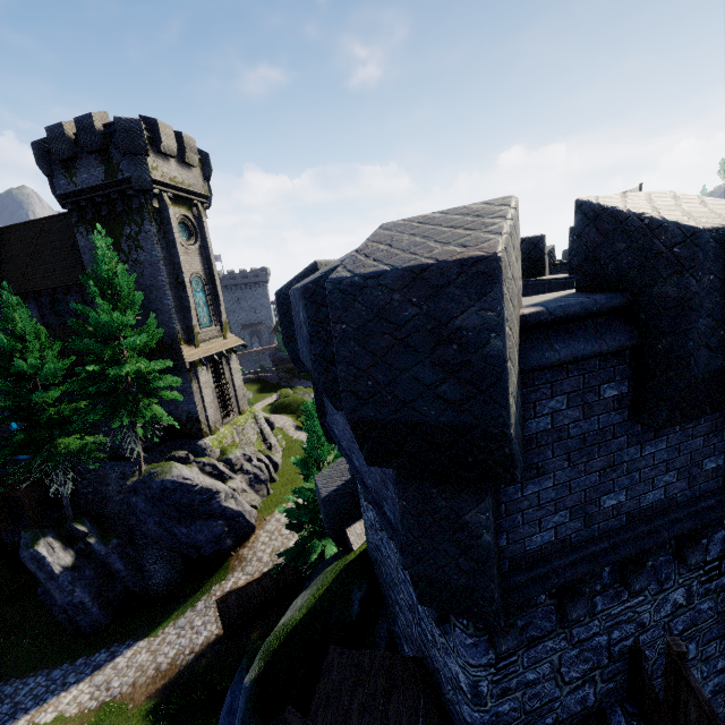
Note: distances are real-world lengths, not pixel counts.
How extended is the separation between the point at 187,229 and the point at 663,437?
28.9m

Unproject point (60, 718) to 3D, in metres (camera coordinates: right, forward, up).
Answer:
(-13.72, 16.47, -16.19)

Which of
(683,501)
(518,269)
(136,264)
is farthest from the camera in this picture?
(136,264)

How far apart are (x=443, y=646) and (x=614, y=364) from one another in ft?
14.3

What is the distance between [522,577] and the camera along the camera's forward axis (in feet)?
11.5

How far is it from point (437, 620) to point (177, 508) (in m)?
20.6

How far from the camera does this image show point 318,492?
35.5 ft

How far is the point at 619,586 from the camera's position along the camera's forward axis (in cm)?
479

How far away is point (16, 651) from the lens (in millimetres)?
20047

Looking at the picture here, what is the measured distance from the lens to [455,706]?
4.94 meters

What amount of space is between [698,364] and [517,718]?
488 centimetres

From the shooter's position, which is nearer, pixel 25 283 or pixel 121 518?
pixel 121 518

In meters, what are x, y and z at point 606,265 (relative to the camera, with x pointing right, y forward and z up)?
(2.45, 3.63, 0.97)

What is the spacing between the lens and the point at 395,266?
266 centimetres

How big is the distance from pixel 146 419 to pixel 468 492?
1875cm

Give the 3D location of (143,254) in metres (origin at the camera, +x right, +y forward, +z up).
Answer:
(-13.96, 23.08, 6.89)

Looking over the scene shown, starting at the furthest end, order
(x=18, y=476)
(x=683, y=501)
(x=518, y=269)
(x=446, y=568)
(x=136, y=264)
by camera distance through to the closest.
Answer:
(x=136, y=264), (x=18, y=476), (x=683, y=501), (x=446, y=568), (x=518, y=269)

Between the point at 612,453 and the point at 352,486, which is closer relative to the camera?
the point at 612,453

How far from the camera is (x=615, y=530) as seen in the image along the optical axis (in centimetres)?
387

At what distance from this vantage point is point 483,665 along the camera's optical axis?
14.1 ft

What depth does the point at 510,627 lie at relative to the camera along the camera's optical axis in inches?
163

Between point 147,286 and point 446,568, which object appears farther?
point 147,286

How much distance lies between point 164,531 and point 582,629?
22723 mm
